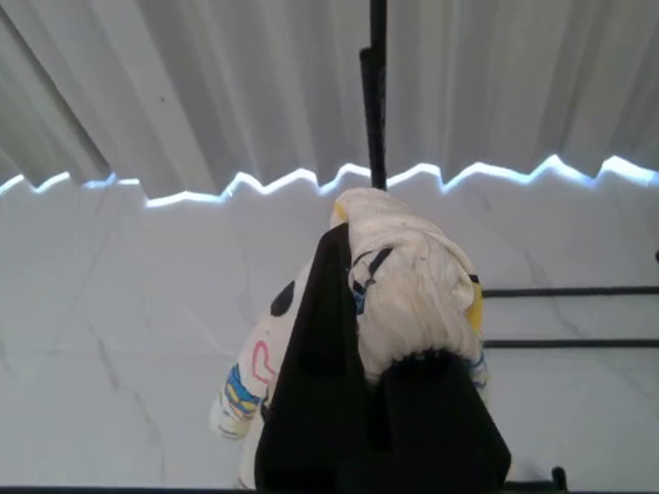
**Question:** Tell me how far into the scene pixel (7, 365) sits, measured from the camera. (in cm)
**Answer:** I'd say 116.6 cm.

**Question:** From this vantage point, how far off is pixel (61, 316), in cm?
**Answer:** It's about 125.2 cm away.

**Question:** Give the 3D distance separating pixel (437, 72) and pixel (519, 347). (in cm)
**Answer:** Approximately 72.5 cm.

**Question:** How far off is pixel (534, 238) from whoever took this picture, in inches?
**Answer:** Close to 49.7 in.

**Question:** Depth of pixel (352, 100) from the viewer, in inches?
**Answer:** Close to 49.9 in.

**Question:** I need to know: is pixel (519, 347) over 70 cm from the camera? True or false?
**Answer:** true

